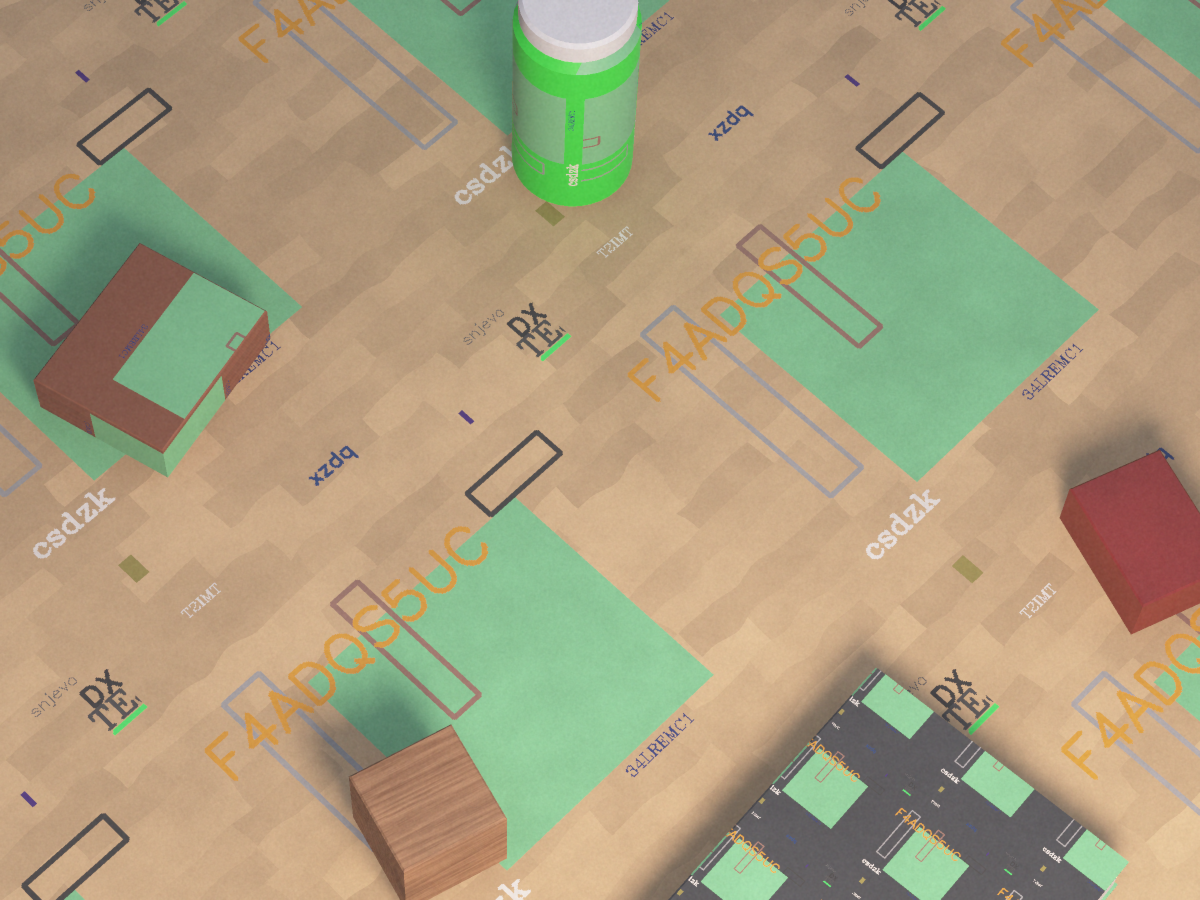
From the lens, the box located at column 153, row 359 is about 158 centimetres away.
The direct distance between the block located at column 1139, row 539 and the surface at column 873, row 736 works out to 17 centimetres.
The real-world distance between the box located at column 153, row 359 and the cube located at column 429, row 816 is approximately 29 centimetres.
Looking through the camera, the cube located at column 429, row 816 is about 145 centimetres away.
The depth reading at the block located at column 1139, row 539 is 155 centimetres.
